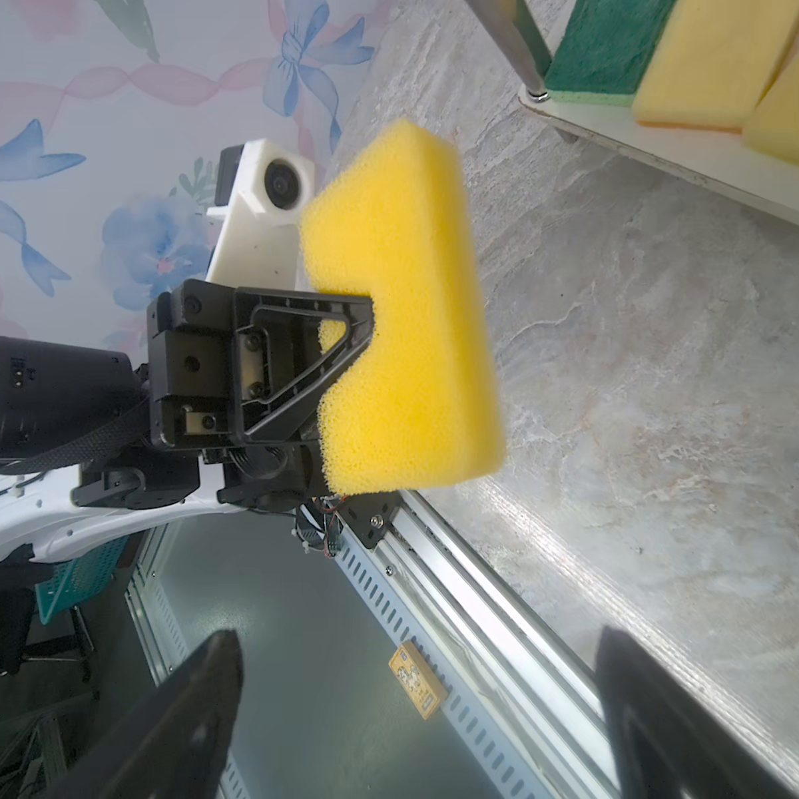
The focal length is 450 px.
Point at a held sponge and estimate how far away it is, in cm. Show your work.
Location: (414, 290)
Edge pixels: (377, 138), (418, 488)
Span in the image = sqrt((418 - 377)^2 + (488 - 138)^2) = 352 px
True span: about 11.7 cm
Distance = focal length * true span / span in the image = 450 * 11.7 / 352 = 15.0 cm
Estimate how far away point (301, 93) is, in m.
0.600
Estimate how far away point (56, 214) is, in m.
0.491
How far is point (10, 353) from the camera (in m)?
0.208
